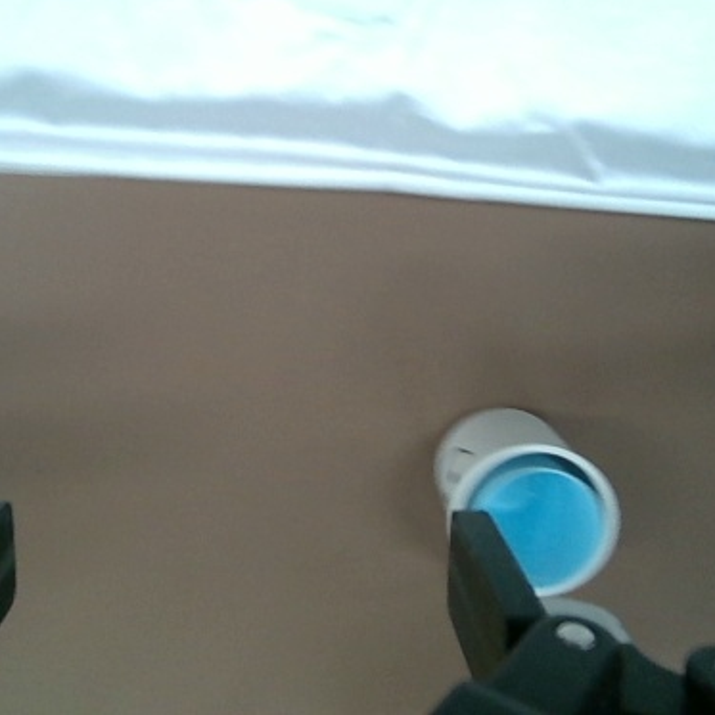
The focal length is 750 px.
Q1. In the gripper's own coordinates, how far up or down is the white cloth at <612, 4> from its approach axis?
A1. 198 mm up.

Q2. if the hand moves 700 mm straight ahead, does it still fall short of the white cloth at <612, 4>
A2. No.

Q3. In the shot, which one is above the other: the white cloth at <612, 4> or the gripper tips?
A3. The white cloth at <612, 4>.

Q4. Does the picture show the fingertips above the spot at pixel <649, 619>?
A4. Yes.

